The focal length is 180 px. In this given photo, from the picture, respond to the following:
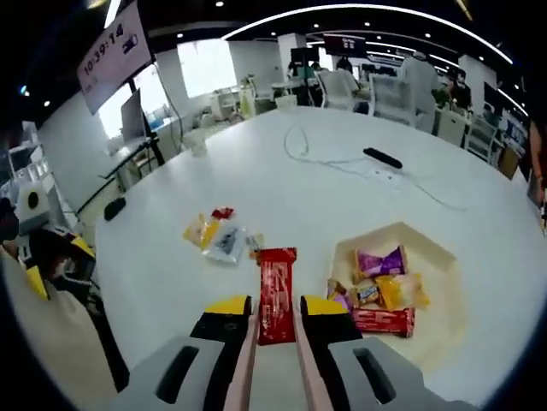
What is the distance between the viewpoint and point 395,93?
1077 millimetres

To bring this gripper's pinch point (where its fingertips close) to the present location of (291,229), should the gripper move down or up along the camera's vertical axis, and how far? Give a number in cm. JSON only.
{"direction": "up", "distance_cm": 2.7}

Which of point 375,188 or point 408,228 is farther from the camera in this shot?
point 375,188

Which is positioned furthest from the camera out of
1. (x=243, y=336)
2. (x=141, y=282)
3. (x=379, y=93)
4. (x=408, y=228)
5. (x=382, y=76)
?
(x=379, y=93)

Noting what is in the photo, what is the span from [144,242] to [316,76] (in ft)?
7.293

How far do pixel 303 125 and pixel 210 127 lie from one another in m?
4.190

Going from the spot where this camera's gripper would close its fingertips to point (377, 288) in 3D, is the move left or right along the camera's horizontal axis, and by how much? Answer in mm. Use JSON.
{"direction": "right", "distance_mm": 108}

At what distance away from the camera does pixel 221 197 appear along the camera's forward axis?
371 millimetres

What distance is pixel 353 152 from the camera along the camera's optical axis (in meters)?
0.450

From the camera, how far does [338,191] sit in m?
0.336

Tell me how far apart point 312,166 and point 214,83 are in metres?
5.297

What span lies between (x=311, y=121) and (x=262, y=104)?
3305 mm

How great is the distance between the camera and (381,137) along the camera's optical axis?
52.5 centimetres

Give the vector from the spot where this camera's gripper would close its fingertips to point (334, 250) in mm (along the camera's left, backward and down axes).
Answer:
(-59, -81, -9)

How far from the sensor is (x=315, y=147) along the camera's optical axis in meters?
0.491

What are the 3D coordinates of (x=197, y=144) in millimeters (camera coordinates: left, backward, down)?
(278, -568, -239)

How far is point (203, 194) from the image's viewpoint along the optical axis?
0.389 metres

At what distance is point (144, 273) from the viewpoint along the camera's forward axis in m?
0.246

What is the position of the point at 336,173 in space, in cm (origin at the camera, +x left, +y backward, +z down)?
(-13.3, -38.2, -8.6)

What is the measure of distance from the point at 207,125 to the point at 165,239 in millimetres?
4701

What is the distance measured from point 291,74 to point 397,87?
125.06 inches

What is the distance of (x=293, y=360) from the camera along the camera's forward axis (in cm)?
14.6

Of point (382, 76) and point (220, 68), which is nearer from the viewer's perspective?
point (382, 76)

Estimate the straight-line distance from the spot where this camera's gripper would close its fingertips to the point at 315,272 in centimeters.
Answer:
10.7

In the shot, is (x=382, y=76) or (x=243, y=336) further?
(x=382, y=76)

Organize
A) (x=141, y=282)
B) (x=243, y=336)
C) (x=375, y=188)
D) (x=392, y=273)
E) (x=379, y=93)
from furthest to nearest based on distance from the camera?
(x=379, y=93) → (x=375, y=188) → (x=141, y=282) → (x=392, y=273) → (x=243, y=336)

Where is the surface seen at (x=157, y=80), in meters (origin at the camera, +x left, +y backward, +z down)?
(2.915, -2.844, -3.219)
